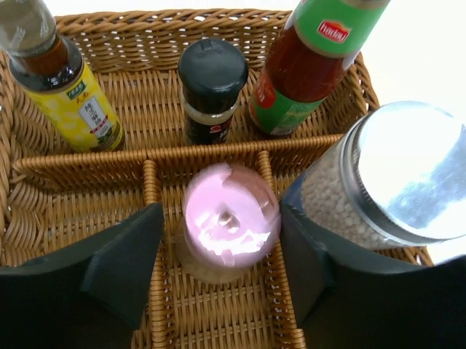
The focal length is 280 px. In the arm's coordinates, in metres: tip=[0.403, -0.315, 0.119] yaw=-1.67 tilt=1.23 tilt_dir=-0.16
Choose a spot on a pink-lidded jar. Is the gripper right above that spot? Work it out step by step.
Pink-lidded jar: at (228, 217)
Where the gripper would land: (218, 210)
Gap right in the picture ≈ 0.002 m
Gap up in the picture ≈ -0.009 m
Picture right, in the arm's axes = (cos(yaw), sin(yaw)) = (cos(-1.67), sin(-1.67)) = (-0.099, -0.995)
Picture up, in the arm's axes = (-sin(yaw), cos(yaw)) = (0.995, -0.099)
Move = gap right × picture right + gap up × picture up = 0.002 × (-0.099, -0.995) + (-0.009) × (0.995, -0.099) = (-0.009, -0.001) m
Target = tip + move = (0.403, -0.315) + (-0.009, -0.001) = (0.394, -0.316) m
Length of the move = √((-0.009)² + (-0.001)²) = 0.009 m
Lined up (within 0.02 m)? 0.009 < 0.02, so yes
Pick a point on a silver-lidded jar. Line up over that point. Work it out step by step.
Silver-lidded jar: at (397, 182)
Where the gripper would land: (218, 210)
Gap right in the picture ≈ 0.060 m
Gap up in the picture ≈ -0.001 m
Picture right, in the arm's axes = (cos(yaw), sin(yaw)) = (cos(-1.67), sin(-1.67)) = (-0.099, -0.995)
Picture up, in the arm's axes = (-sin(yaw), cos(yaw)) = (0.995, -0.099)
Move = gap right × picture right + gap up × picture up = 0.060 × (-0.099, -0.995) + (-0.001) × (0.995, -0.099) = (-0.007, -0.060) m
Target = tip + move = (0.403, -0.315) + (-0.007, -0.060) = (0.396, -0.375) m
Length of the move = √((-0.007)² + (-0.060)²) = 0.060 m
Lined up before moving (within 0.02 m)? 0.060 ≥ 0.02, so no
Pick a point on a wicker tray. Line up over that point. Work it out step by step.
Wicker tray: at (204, 157)
Where the gripper would land: (218, 210)
Gap right in the picture ≈ -0.005 m
Gap up in the picture ≈ 0.051 m
Picture right, in the arm's axes = (cos(yaw), sin(yaw)) = (cos(-1.67), sin(-1.67)) = (-0.099, -0.995)
Picture up, in the arm's axes = (-sin(yaw), cos(yaw)) = (0.995, -0.099)
Move = gap right × picture right + gap up × picture up = -0.005 × (-0.099, -0.995) + 0.051 × (0.995, -0.099) = (0.051, 0.000) m
Target = tip + move = (0.403, -0.315) + (0.051, 0.000) = (0.454, -0.315) m
Length of the move = √(0.051² + 0.000²) = 0.051 m
Lined up before moving (within 0.02 m)? 0.051 ≥ 0.02, so no
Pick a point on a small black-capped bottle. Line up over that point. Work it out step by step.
Small black-capped bottle: at (213, 73)
Where the gripper would land: (218, 210)
Gap right in the picture ≈ -0.004 m
Gap up in the picture ≈ 0.075 m
Picture right, in the arm's axes = (cos(yaw), sin(yaw)) = (cos(-1.67), sin(-1.67)) = (-0.099, -0.995)
Picture up, in the arm's axes = (-sin(yaw), cos(yaw)) = (0.995, -0.099)
Move = gap right × picture right + gap up × picture up = -0.004 × (-0.099, -0.995) + 0.075 × (0.995, -0.099) = (0.075, -0.003) m
Target = tip + move = (0.403, -0.315) + (0.075, -0.003) = (0.478, -0.318) m
Length of the move = √(0.075² + (-0.003)²) = 0.075 m
Lined up before moving (within 0.02 m)? 0.075 ≥ 0.02, so no
